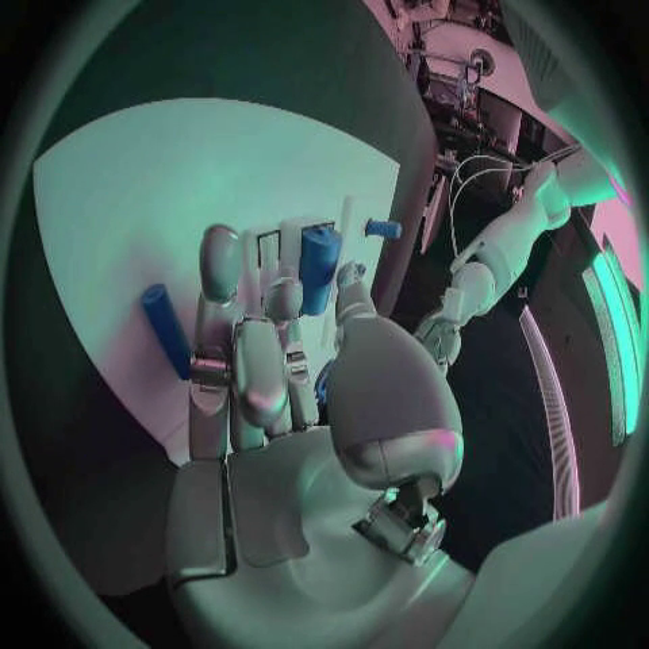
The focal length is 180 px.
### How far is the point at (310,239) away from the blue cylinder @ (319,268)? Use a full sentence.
Measured in 3D, the distance from the point at (310,239) to the blue cylinder @ (319,268) is 0.8 in.

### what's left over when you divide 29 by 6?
a remainder of 5

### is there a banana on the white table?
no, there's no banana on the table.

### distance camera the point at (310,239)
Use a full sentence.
The picture puts the point at (310,239) at a depth of 4.9 in.

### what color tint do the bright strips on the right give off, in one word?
green

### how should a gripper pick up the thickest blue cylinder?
grip it around its curved sides

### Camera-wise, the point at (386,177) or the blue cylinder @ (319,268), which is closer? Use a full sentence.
Between the point at (386,177) and the blue cylinder @ (319,268), the one closer to the camera is the blue cylinder @ (319,268).

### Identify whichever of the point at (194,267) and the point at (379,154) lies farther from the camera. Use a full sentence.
Out of the point at (194,267) and the point at (379,154), the one further from the camera is the point at (379,154).

